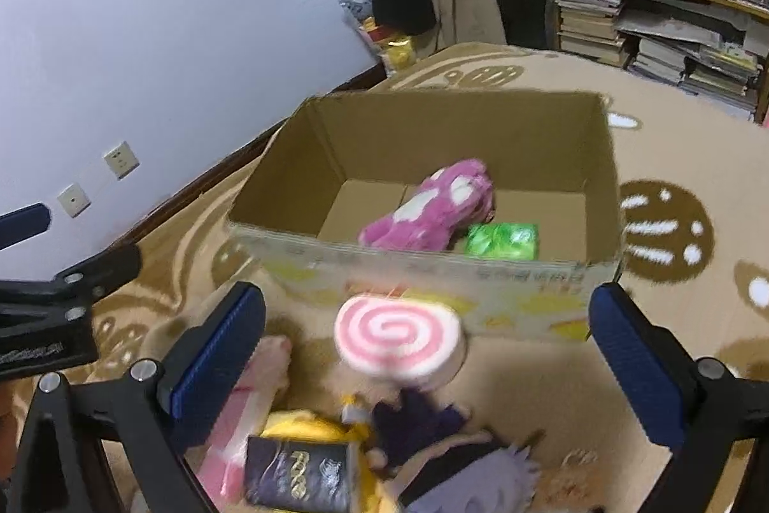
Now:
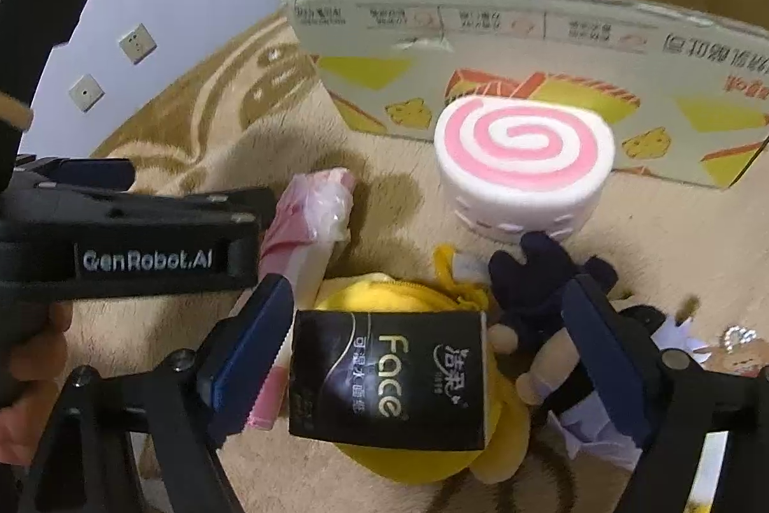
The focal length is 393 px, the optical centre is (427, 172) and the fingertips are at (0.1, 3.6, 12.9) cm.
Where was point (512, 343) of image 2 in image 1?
[384, 461]
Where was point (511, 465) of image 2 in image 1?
out of view
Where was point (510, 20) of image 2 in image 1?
[369, 261]
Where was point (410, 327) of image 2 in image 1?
[309, 449]
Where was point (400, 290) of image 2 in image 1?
[314, 425]
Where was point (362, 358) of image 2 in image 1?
[283, 464]
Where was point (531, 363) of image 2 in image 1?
[396, 474]
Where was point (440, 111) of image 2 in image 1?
[341, 305]
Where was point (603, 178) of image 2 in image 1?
[447, 355]
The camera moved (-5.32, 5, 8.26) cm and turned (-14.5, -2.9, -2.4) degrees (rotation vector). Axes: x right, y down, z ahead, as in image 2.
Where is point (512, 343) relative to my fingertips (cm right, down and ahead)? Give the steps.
Match in image 1: (384, 461)
Lens distortion: too large to triangulate
Depth by eye ≈ 13.5 cm
Right of the camera ≈ 3.2 cm
Down from the camera ≈ 6.4 cm
From the fingertips = (right, down, depth) - fingertips = (3.2, 6.4, 13.5) - (0.1, 3.6, 12.9) = (3.1, 2.8, 0.6) cm
Would closing now pinch that exact spot? no
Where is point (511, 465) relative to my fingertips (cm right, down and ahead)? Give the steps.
Match in image 1: out of view, so can't triangulate
Depth by eye ≈ 11.8 cm
Right of the camera ≈ 3.2 cm
Down from the camera ≈ 11.3 cm
From the fingertips = (right, down, depth) - fingertips = (3.2, 11.3, 11.8) - (0.1, 3.6, 12.9) = (3.1, 7.7, -1.1) cm
Would closing now pinch that exact spot? no
